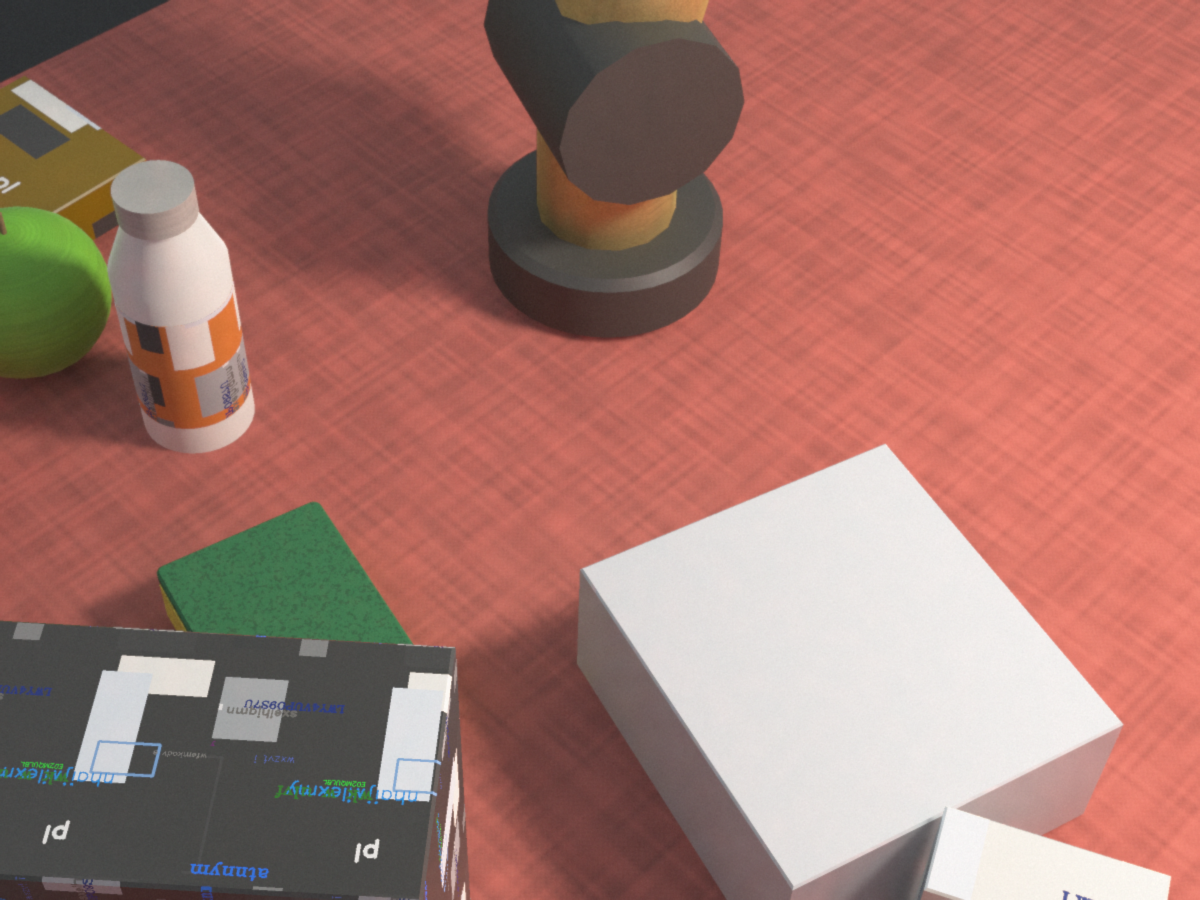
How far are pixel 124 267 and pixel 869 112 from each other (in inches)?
15.67

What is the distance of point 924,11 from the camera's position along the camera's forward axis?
956 mm

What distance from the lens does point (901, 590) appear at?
62.6 cm

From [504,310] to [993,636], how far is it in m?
0.284

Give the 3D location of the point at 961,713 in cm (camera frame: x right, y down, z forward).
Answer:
(11.9, 8.7, 59.4)

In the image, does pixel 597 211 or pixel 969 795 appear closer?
pixel 969 795

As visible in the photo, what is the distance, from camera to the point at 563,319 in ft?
2.555

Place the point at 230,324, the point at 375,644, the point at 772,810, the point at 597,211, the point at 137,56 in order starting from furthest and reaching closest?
1. the point at 137,56
2. the point at 597,211
3. the point at 230,324
4. the point at 772,810
5. the point at 375,644

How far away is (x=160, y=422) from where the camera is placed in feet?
2.385

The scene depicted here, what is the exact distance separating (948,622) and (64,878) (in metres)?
0.339

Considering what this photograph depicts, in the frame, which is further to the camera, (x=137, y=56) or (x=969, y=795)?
(x=137, y=56)

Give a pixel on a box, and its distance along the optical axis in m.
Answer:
[58,159], 0.815 m

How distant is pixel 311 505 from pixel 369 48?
0.327m

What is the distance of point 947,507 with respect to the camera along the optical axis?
729 millimetres

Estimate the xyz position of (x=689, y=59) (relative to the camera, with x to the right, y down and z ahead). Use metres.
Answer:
(0.035, -0.151, 0.694)

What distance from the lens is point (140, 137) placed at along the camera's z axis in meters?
0.870

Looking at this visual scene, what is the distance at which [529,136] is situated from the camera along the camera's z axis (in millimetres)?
878

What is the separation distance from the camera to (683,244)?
0.777m
